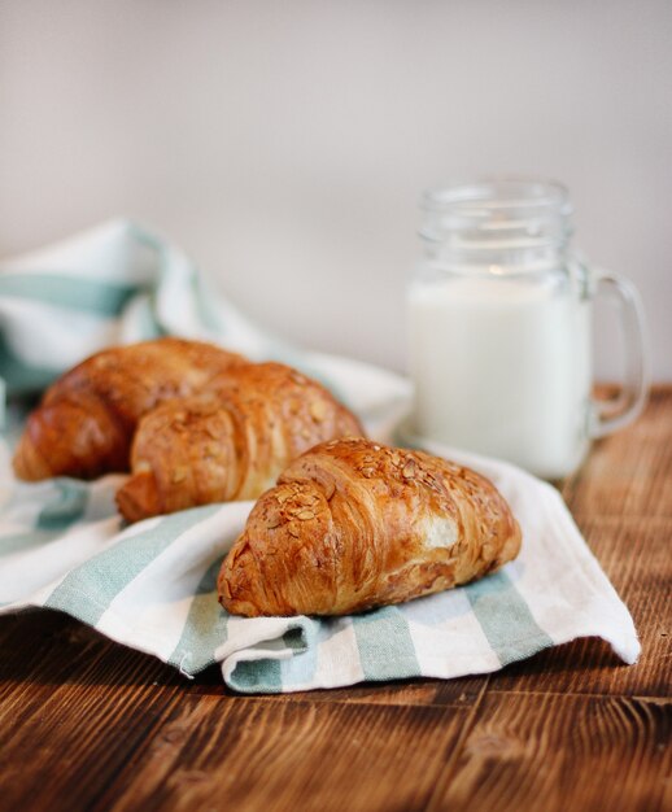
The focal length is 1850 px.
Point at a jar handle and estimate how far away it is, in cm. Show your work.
Pixel: (633, 357)
Endpoints: (620, 427), (624, 278)
Apparent size = √((624 − 620)² + (427 − 278)²) = 149 px
Real size ≈ 7.1 cm
Depth = focal length × real size / apparent size = 1850 × 7.1 / 149 = 88.2 cm
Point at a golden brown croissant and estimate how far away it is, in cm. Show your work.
Pixel: (366, 533)
Endpoints: (223, 562), (506, 505)
Apparent size = √((506 − 223)² + (562 − 505)²) = 289 px
Real size ≈ 10.5 cm
Depth = focal length × real size / apparent size = 1850 × 10.5 / 289 = 67.2 cm
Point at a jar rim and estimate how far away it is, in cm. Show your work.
Pixel: (497, 195)
Endpoints: (420, 199), (568, 193)
Apparent size = √((568 − 420)² + (199 − 193)²) = 148 px
Real size ≈ 7.0 cm
Depth = focal length × real size / apparent size = 1850 × 7.0 / 148 = 87.5 cm
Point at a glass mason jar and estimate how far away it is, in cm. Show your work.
Pixel: (513, 327)
Endpoints: (476, 182), (549, 477)
Apparent size = √((549 − 476)² + (477 − 182)²) = 304 px
Real size ≈ 13.9 cm
Depth = focal length × real size / apparent size = 1850 × 13.9 / 304 = 84.6 cm
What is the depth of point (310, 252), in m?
1.00
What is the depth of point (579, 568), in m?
0.71
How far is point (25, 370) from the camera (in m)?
0.93
